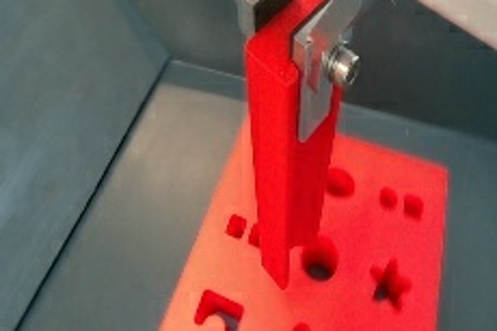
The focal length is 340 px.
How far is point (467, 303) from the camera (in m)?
0.340
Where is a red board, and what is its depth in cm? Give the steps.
Pixel: (355, 321)
Opposite edges: (181, 275), (437, 303)
Apparent size = √((437 - 181)² + (303 - 275)²) = 258 px
Actual size ≈ 23.4 cm
Depth = focal length × actual size / apparent size = 340 × 23.4 / 258 = 30.8 cm
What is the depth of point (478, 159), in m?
0.414
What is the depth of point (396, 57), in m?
0.414
